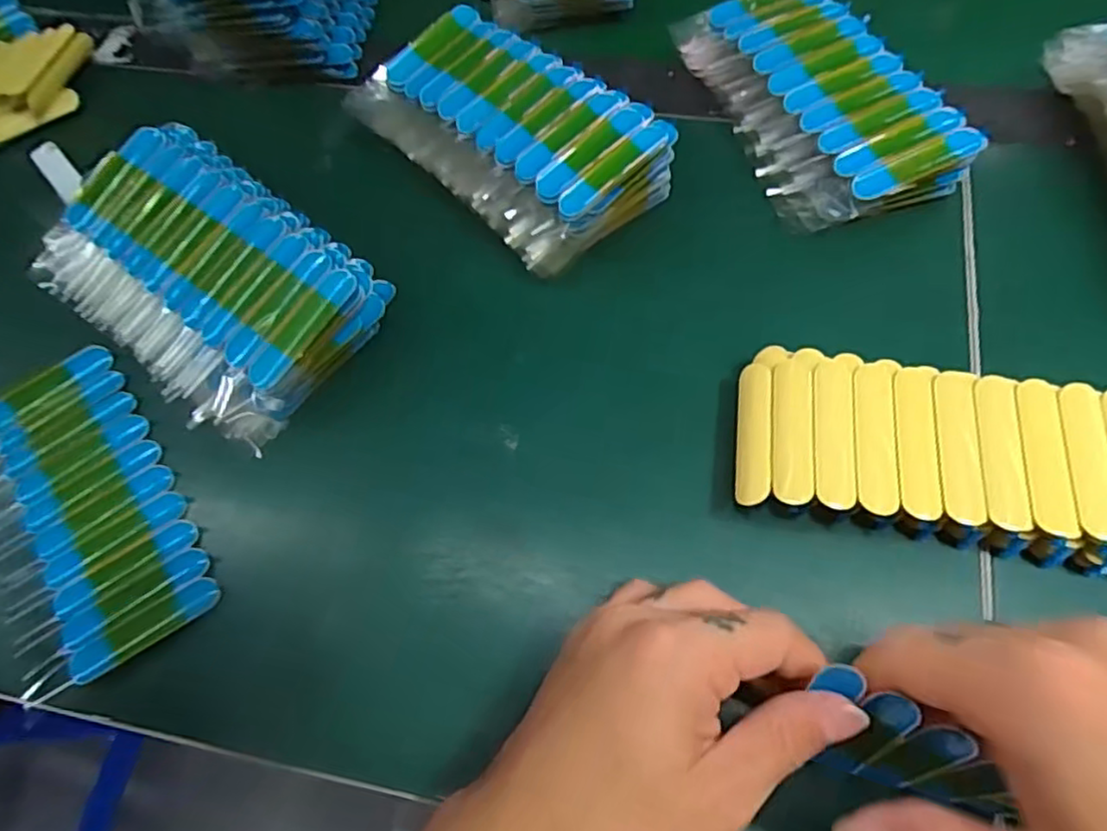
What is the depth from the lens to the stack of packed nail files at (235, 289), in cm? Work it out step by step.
Edge pixels: (86, 175), (320, 383)
Real span parallel to the image plane ≈ 14.9 cm
Apparent span = √((320 - 86)² + (383 - 175)²) = 313 px
Focal length ≈ 670 px
Distance = focal length × real span / apparent span = 670 × 14.9 / 313 = 31.9 cm
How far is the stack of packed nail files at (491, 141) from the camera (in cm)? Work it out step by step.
Edge pixels: (417, 35), (630, 221)
Real span parallel to the image plane ≈ 14.5 cm
Apparent span = √((630 - 417)² + (221 - 35)²) = 283 px
Distance = focal length × real span / apparent span = 670 × 14.5 / 283 = 34.3 cm
